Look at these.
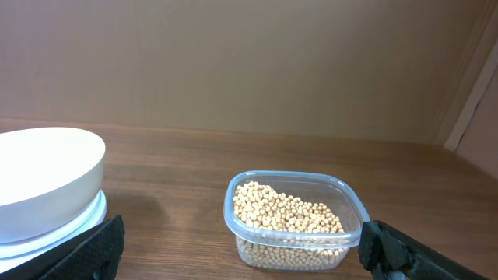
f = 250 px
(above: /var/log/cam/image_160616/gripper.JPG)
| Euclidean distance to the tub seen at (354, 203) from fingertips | 25 cm |
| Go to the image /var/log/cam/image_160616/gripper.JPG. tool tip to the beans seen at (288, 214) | 23 cm |
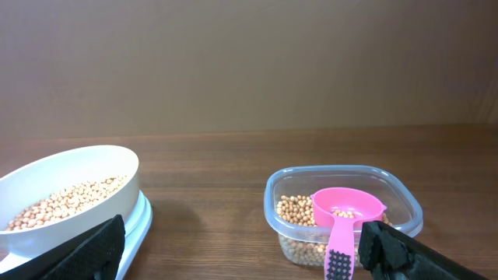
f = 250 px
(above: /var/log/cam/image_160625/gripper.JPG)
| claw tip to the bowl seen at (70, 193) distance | 35 cm |
